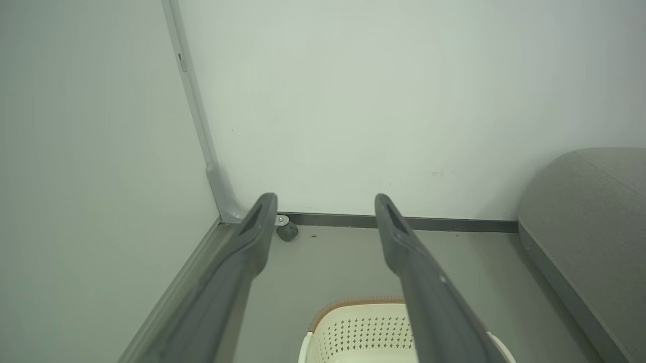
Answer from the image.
What's farther from the viewpoint: point 107,31 or point 244,92? Use a full sentence. -> From the camera's viewpoint, the farther of point 107,31 and point 244,92 is point 244,92.
Point 312,238 and point 205,251: which is further from the camera? Use a full sentence. -> Of the pair point 312,238 and point 205,251, the one farther out is point 312,238.
How far off is point 65,65 from whoever took this picture? Use a full sentence. -> The depth of point 65,65 is 31.6 centimetres.
Could you work out the distance between point 65,65 and point 312,238? Use a full sentence. -> Between point 65,65 and point 312,238, the distance is 65.0 centimetres.
Estimate the camera's range to point 589,83. Use a full sentence. -> Seen from the camera, point 589,83 lies at a depth of 52.5 centimetres.
What's the spatial distance between point 107,31 and point 589,83? Use a full sentence. -> Between point 107,31 and point 589,83, the distance is 96.7 centimetres.
